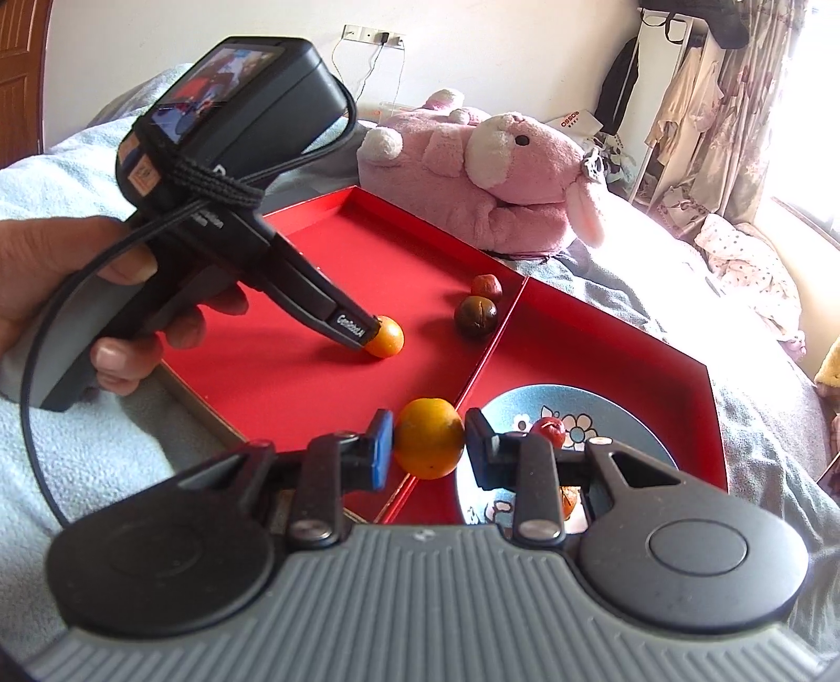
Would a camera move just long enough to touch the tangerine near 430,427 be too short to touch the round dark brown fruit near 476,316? yes
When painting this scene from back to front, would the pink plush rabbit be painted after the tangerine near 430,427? no
